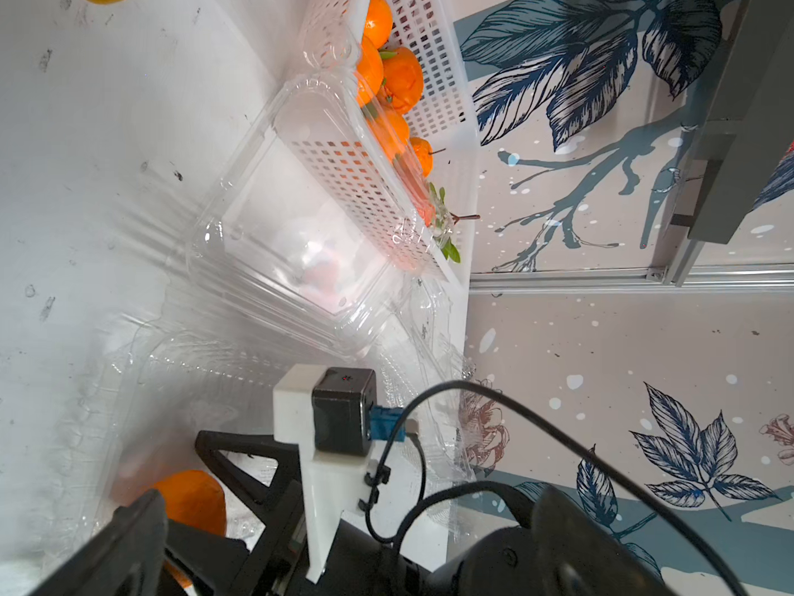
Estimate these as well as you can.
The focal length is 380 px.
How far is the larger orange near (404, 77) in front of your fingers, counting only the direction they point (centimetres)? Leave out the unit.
41.6
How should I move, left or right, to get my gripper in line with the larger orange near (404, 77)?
right
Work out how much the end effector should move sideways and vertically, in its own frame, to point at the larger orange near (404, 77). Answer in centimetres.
6.3 right / 9.6 up
